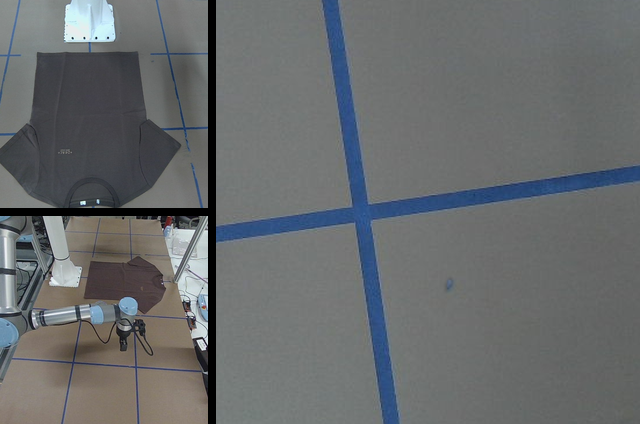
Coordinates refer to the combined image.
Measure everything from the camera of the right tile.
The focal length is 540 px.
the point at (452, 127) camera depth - 34.4cm
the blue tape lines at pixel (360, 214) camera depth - 34.2cm
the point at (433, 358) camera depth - 34.1cm
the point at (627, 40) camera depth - 34.7cm
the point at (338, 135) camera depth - 34.4cm
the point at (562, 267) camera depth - 34.3cm
